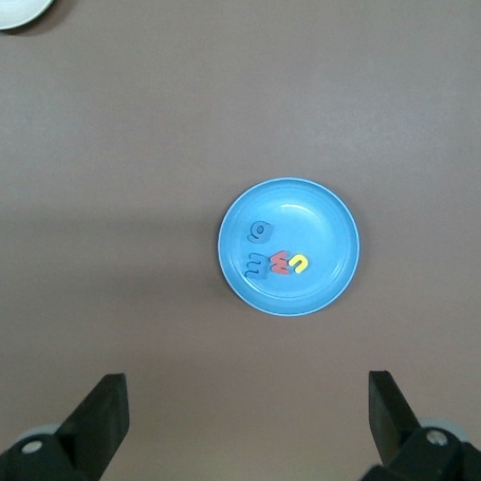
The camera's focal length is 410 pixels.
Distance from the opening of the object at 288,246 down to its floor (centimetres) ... 1.6
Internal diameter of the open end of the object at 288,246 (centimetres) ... 18.5
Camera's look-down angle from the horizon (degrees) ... 78
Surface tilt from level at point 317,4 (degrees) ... 0
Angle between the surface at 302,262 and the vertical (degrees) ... 88
